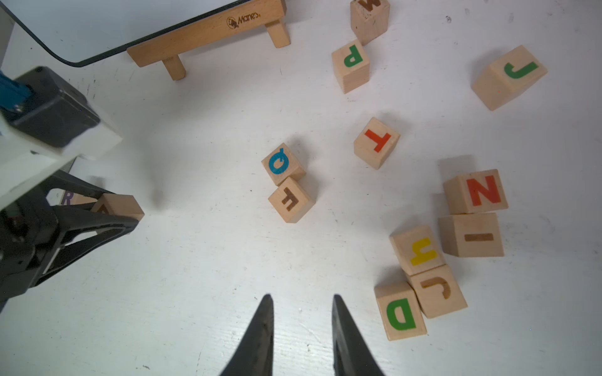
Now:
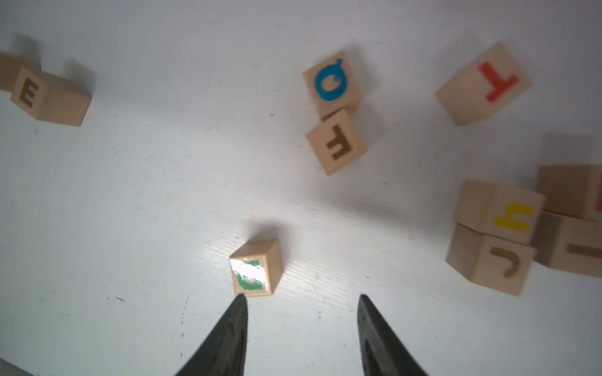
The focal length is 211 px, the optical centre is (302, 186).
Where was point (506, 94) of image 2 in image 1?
[386, 145]
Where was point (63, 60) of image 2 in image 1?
[119, 186]
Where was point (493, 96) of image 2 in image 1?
[379, 148]
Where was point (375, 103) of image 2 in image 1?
[317, 168]
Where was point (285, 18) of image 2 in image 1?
[252, 131]
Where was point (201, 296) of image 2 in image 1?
[211, 350]
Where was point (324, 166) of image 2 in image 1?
[283, 217]
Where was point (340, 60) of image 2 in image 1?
[281, 149]
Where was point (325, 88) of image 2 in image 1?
[276, 167]
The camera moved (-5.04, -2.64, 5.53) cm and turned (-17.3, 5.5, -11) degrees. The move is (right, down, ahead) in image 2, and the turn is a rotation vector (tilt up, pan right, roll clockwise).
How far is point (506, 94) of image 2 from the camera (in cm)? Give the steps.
Same point in image 1: (386, 145)
Lens distortion: small
Without the rotation = (386, 145) rotated by (17.3, -5.5, 11) degrees = (383, 93)
Parallax in x = 383 − 506 = -123 px
Pixels from centre = 383 − 302 = 81 px
Depth = (focal length × move right − pixels from centre × move ahead) / parallax = (211 × (-5.04) − 81 × 5.53) / (-123) = (-1063.44 − 447.93) / (-123) = -1511.37 / (-123) = 12.3 cm
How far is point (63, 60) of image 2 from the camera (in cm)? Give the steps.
Same point in image 1: (119, 186)
Lens distortion: small, but non-square pixels can throw off triangulation
Depth by eye ≈ 19.5 cm
